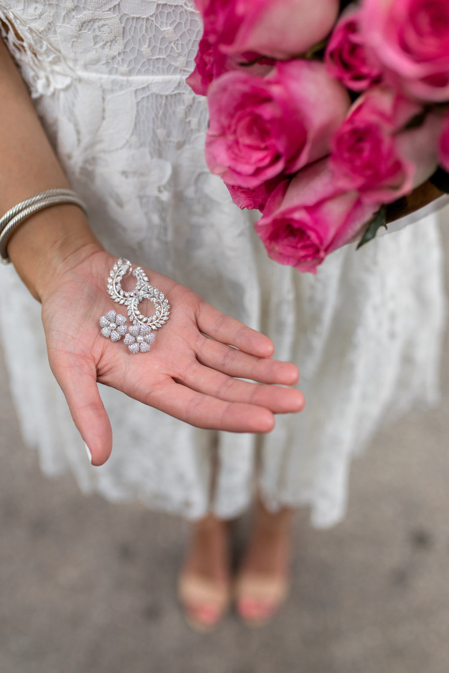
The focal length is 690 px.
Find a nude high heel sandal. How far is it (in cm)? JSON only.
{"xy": [202, 602], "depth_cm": 85.5}
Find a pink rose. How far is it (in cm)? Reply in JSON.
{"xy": [271, 121], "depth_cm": 36.1}
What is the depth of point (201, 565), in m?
0.873
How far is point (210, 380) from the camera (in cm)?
48.6
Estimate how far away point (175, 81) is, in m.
0.479
